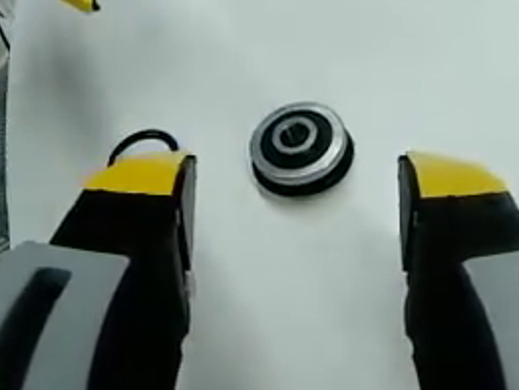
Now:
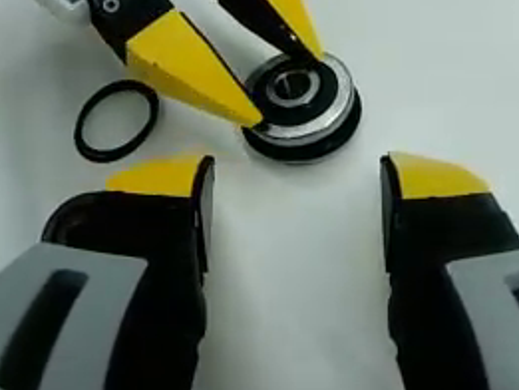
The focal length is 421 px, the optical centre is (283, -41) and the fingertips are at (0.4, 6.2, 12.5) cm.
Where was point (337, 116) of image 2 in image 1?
[333, 157]
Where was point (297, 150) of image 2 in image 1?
[299, 187]
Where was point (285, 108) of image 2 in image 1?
[288, 154]
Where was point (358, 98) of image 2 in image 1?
[351, 139]
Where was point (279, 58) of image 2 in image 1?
[282, 110]
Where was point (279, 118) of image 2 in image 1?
[283, 162]
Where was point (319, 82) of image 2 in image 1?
[316, 131]
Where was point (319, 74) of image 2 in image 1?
[316, 124]
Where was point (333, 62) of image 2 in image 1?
[328, 113]
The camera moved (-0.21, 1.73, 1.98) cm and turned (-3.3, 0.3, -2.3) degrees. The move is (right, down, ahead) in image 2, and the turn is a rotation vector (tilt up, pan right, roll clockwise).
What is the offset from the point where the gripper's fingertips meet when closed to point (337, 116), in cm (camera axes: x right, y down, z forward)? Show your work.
Same point in image 1: (333, 157)
Lens distortion: too large to triangulate
Depth by eye ≈ 13.1 cm
Right of the camera ≈ 1.8 cm
Down from the camera ≈ 5.1 cm
From the fingertips = (right, down, depth) - fingertips = (1.8, 5.1, 13.1) - (0.4, 6.2, 12.5) = (1.4, -1.1, 0.6) cm
Is that point where the fingertips would close? maybe
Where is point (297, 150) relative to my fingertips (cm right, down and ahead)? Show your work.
Same point in image 1: (299, 187)
Lens distortion: too large to triangulate
Depth by eye ≈ 13.1 cm
Right of the camera ≈ 0.5 cm
Down from the camera ≈ 6.4 cm
From the fingertips = (right, down, depth) - fingertips = (0.5, 6.4, 13.1) - (0.4, 6.2, 12.5) = (0.1, 0.2, 0.6) cm
Is that point where the fingertips would close? maybe
